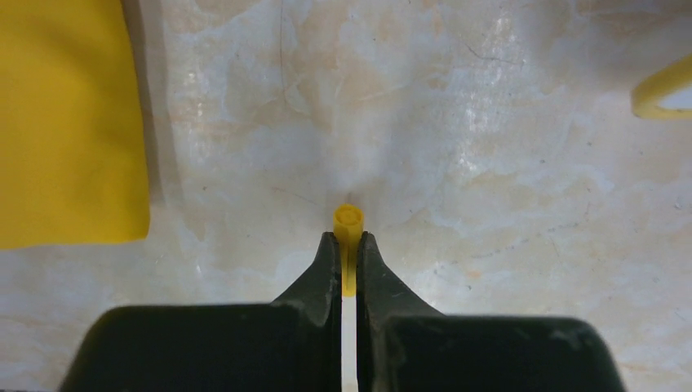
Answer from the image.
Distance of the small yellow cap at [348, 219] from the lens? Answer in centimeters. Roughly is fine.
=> around 14 centimeters
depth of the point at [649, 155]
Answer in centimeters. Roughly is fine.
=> around 14 centimeters
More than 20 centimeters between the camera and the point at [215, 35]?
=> no
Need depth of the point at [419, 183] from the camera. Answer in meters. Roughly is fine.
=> around 0.15 meters
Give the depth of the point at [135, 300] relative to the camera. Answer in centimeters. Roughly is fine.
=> around 18 centimeters
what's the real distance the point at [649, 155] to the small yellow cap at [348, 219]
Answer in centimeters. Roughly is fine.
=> around 12 centimeters
